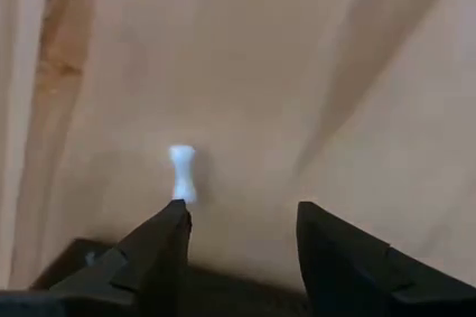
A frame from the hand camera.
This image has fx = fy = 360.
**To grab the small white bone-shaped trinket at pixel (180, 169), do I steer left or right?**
left

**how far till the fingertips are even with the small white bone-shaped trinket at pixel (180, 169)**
roughly 1.4 inches

